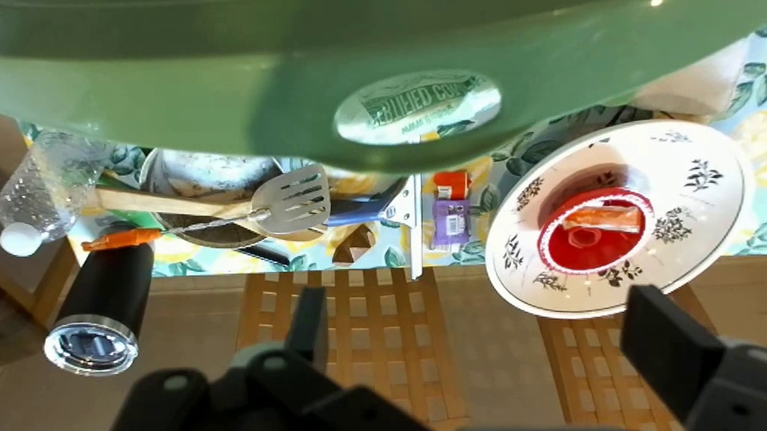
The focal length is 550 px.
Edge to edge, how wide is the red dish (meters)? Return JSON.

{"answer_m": 0.146}

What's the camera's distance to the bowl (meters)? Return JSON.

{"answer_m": 0.724}

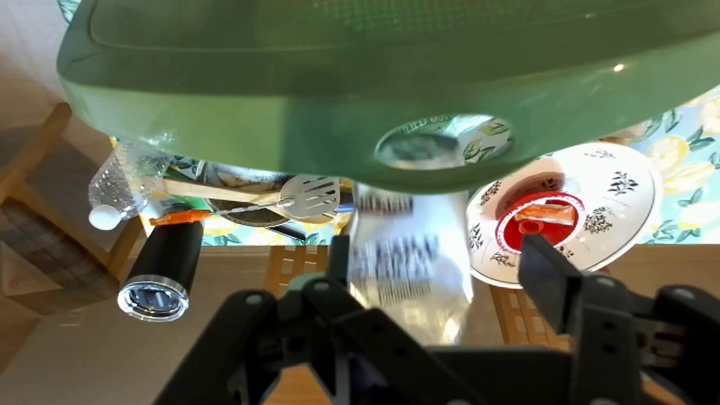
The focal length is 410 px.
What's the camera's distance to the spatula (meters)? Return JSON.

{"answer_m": 0.605}

